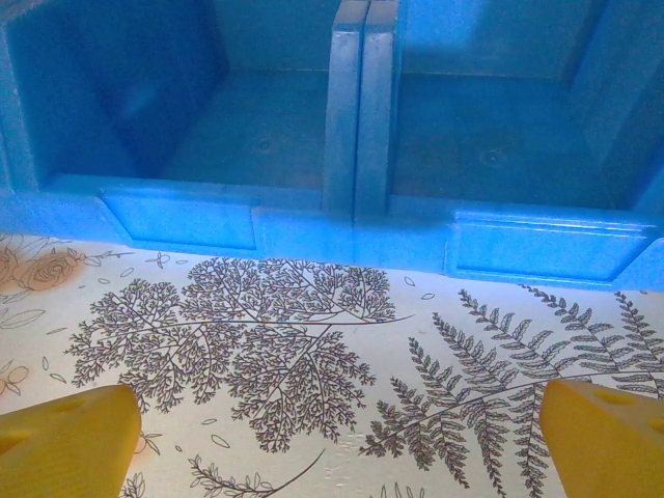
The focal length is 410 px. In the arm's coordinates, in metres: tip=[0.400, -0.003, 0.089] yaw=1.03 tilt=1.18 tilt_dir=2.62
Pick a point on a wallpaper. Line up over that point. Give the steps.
Wallpaper: pixel (284, 378)
Going straight down, the gripper lands at: (349, 482)
Gap right in the picture ≈ -0.026 m
Gap up in the picture ≈ 0.041 m
Picture right, in the arm's axes = (cos(yaw), sin(yaw)) = (cos(1.03), sin(1.03)) = (0.515, 0.857)
Picture up, in the arm's axes = (-sin(yaw), cos(yaw)) = (-0.857, 0.515)
Move = gap right × picture right + gap up × picture up = -0.026 × (0.515, 0.857) + 0.041 × (-0.857, 0.515) = (-0.049, -0.001) m
Goal = tip + move = (0.400, -0.003) + (-0.049, -0.001) = (0.351, -0.004) m
Length of the move = √((-0.049)² + (-0.001)²) = 0.049 m
Lined up already (within 0.02 m)? 0.049 ≥ 0.02, so no
